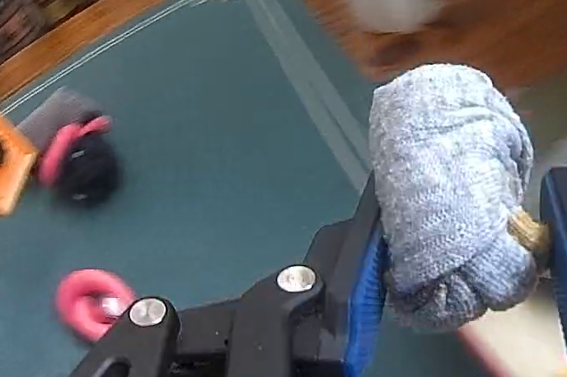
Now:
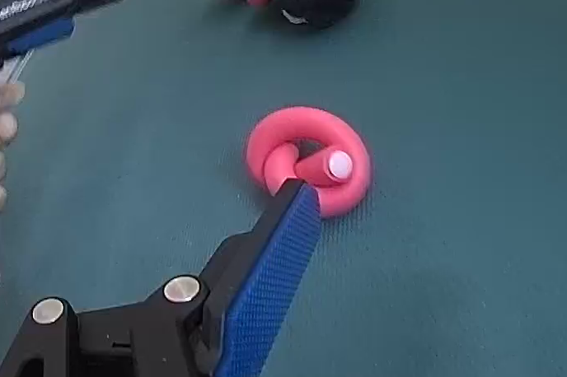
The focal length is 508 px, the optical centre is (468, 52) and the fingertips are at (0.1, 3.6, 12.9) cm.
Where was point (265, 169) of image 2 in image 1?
[73, 318]
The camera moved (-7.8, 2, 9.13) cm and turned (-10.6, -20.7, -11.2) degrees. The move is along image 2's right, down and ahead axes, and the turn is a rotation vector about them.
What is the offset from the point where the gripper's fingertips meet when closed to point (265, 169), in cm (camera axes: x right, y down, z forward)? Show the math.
In image 1: (73, 318)
Lens distortion: too large to triangulate
Estimated depth ≈ 20.6 cm
Right of the camera ≈ -8.9 cm
Down from the camera ≈ 5.1 cm
From the fingertips = (right, down, depth) − fingertips = (-8.9, 5.1, 20.6) − (0.1, 3.6, 12.9) = (-9.0, 1.5, 7.7) cm
Between the fingers? no
